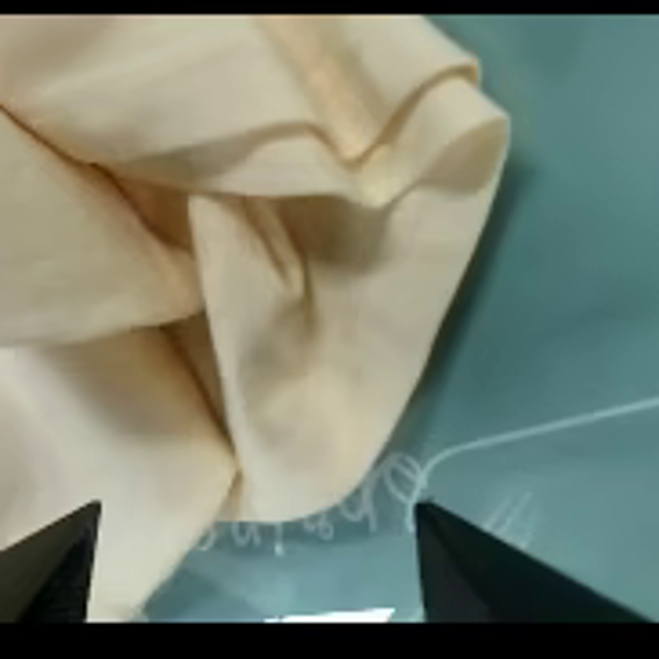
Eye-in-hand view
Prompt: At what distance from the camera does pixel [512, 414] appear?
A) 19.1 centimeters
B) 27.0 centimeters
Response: A)

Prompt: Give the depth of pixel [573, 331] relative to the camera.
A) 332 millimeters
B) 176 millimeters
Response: B)

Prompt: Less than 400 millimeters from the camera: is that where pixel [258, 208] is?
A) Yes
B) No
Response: A)

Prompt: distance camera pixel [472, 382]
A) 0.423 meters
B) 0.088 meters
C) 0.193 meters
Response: C)

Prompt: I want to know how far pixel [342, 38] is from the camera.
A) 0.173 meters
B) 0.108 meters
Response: A)

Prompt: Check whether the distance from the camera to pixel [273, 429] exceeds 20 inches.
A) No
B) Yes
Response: A)

